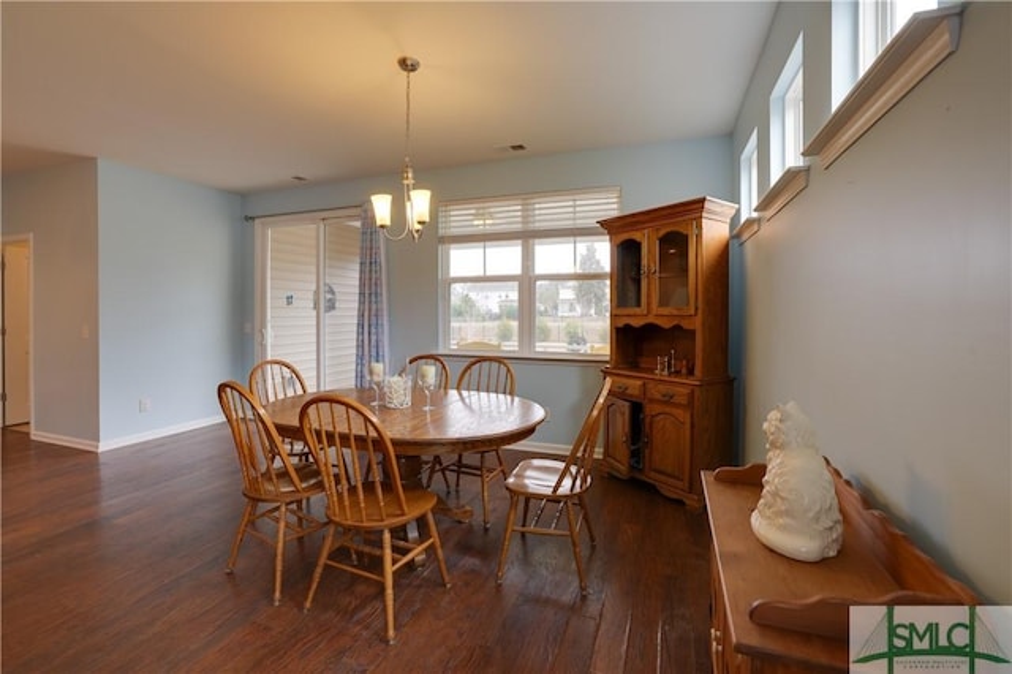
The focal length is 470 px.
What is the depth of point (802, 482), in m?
1.085
